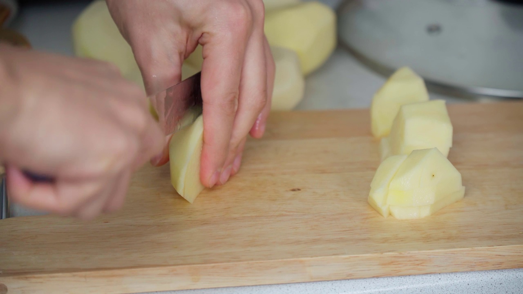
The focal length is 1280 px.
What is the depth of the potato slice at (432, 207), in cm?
72.7
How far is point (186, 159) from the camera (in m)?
0.73
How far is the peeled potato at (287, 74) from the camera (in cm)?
84.2
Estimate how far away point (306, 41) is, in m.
0.89
